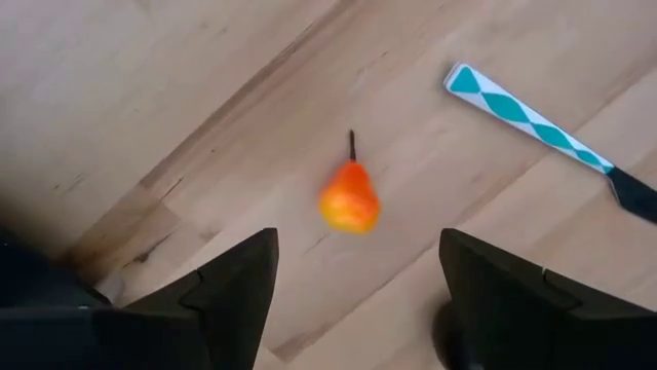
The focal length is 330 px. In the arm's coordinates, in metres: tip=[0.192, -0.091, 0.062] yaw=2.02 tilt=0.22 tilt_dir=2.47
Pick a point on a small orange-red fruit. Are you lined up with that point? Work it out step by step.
Small orange-red fruit: pixel (349, 201)
Where the gripper would land: (336, 208)
Error right in the image ~ 0.006 m
Error up in the image ~ 0.003 m
Image right, in the arm's axes = (cos(yaw), sin(yaw)) = (cos(2.02), sin(2.02)) = (-0.434, 0.901)
Image up, in the arm's axes = (-sin(yaw), cos(yaw)) = (-0.901, -0.434)
Move = error right * image right + error up * image up = 0.006 * (-0.434, 0.901) + 0.003 * (-0.901, -0.434) = (-0.005, 0.004) m
Goal = tip + move = (0.192, -0.091) + (-0.005, 0.004) = (0.187, -0.087) m
Distance to move = sqrt((-0.005)**2 + 0.004**2) = 0.006 m
Lined up (within 0.02 m)? 0.006 < 0.02, so yes
